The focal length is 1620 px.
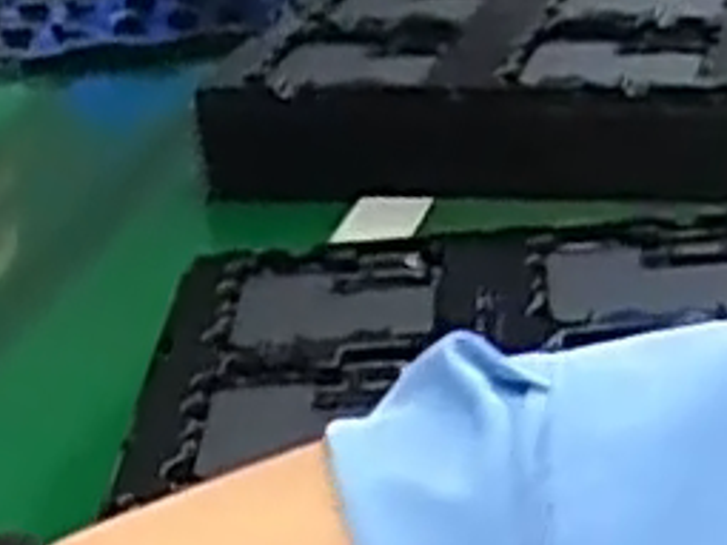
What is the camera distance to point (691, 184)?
78.0cm

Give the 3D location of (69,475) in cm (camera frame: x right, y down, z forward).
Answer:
(-12.1, 8.4, 67.3)

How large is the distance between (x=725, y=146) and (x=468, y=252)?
0.442ft

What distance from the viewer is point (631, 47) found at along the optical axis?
2.777 ft

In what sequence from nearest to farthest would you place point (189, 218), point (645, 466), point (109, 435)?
point (645, 466) → point (109, 435) → point (189, 218)

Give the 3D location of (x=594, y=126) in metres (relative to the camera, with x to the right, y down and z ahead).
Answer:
(0.112, -0.071, 0.788)

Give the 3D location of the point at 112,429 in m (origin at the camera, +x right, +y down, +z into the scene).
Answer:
(-0.107, 0.067, 0.698)

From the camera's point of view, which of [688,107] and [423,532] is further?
[688,107]

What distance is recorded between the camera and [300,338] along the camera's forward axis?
705 mm

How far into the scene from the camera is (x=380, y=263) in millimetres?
756

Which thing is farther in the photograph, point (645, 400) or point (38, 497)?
point (38, 497)

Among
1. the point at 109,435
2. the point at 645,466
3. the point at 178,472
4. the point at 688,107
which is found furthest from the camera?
the point at 688,107

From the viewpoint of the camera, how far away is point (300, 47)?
90.6 cm

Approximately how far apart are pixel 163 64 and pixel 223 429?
1.748ft

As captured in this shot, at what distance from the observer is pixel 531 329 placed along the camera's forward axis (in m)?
0.69

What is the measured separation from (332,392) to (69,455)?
4.44 inches

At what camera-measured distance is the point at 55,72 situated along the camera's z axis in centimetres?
114.2

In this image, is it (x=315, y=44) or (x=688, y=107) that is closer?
(x=688, y=107)

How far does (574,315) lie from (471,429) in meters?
0.38

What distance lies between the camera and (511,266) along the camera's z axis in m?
0.74

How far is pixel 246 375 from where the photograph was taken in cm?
69.4

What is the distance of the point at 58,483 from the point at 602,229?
27.9 centimetres

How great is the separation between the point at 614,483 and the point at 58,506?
0.41m
